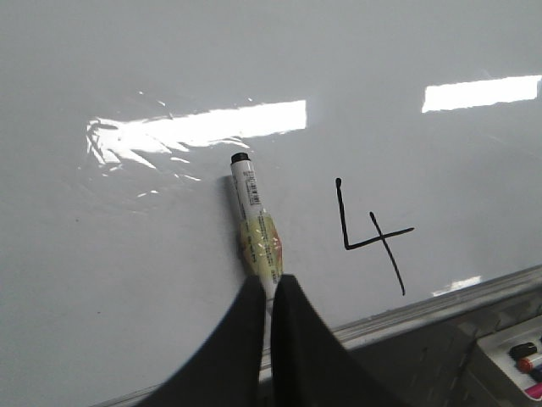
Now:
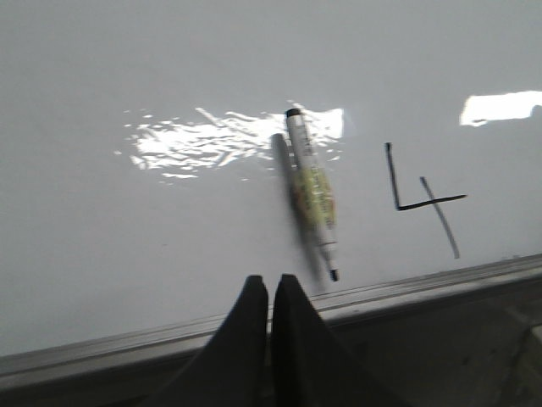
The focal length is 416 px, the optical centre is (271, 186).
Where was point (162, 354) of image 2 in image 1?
out of view
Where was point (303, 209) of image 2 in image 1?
[250, 260]
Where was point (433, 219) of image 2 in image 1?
[381, 255]
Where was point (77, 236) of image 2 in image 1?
[3, 308]
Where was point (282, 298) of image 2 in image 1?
on the gripper
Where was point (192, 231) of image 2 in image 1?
[132, 290]
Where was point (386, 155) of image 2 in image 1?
[337, 191]
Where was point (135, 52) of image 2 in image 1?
[65, 94]
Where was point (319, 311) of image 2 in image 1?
[267, 365]
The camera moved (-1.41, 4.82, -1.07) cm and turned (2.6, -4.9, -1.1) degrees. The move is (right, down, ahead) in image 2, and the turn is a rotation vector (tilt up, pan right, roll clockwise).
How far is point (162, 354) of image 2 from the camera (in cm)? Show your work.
Same point in image 1: out of view, so can't triangulate
Estimated depth ≈ 25.2 cm
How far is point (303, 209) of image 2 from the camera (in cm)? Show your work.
Same point in image 1: (250, 260)
Lens distortion: small
Corrected for the turn = (250, 260) rotated by (-2.6, 4.9, 1.1) degrees = (284, 280)
Disparity in y = 280 − 209 = 71 px
Pixels from centre = 280 − 186 = 94 px
Depth = (focal length × move down − pixels from centre × move ahead) ÷ disparity = (416 × 4.82 − 94 × (-1.07)) ÷ 71 = (2005.12 − (-100.58)) ÷ 71 = 2105.7 ÷ 71 = 29.7 cm
